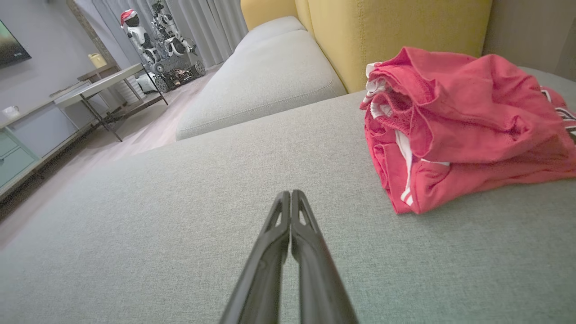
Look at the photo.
Prompt: What's the camera's distance to the spot at <121, 259>? Give it in m.
Response: approximately 0.271 m

Prompt: Compare the spot at <62, 211> with the spot at <392, 174>: which one is closer to the camera?
Response: the spot at <392, 174>

Prompt: farther from camera: the spot at <400, 74> or the spot at <255, 55>?
Response: the spot at <255, 55>

Prompt: What distance is the spot at <446, 220> from the camera at? Give it in m.
Response: approximately 0.190 m

Prompt: Camera distance of the spot at <395, 186>? Give it in m.
Response: approximately 0.215 m

Prompt: how far apart the spot at <395, 186> and the spot at <392, 174>
Give it in m.
Response: approximately 0.015 m

Prompt: How long would a straight line from the spot at <255, 55> to the spot at <400, 74> be? Give it in m.
Response: approximately 0.992 m

